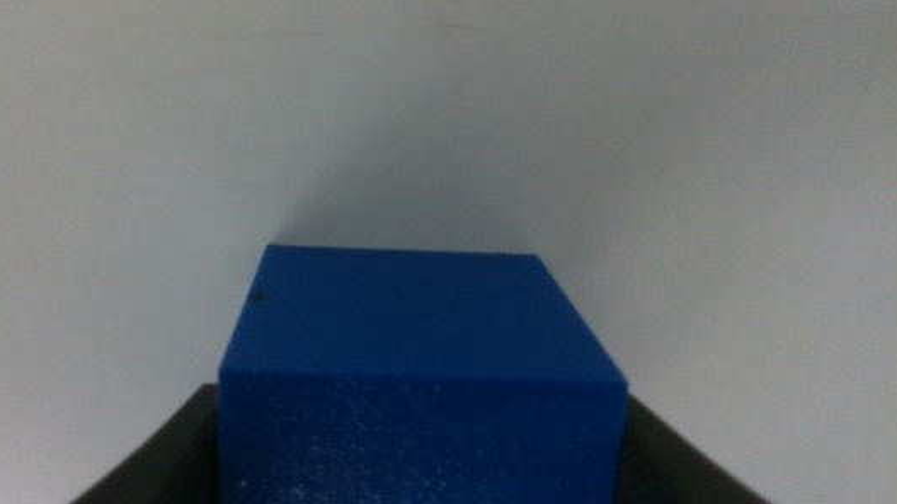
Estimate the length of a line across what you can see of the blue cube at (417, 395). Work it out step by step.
True size ≈ 5.2 cm
Edge pixels: (220, 395), (625, 395)
Size in the image = 625 - 220 = 405 px
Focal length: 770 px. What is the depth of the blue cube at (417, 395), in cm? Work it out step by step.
Depth = focal length · true size / size in the image = 770 · 5.2 / 405 = 9.9 cm
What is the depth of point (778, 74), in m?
0.136
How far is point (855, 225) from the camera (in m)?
0.143
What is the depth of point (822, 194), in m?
0.142
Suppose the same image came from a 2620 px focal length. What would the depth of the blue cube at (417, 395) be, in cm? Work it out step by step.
Depth = focal length · true size / size in the image = 2620 · 5.2 / 405 = 33.6 cm
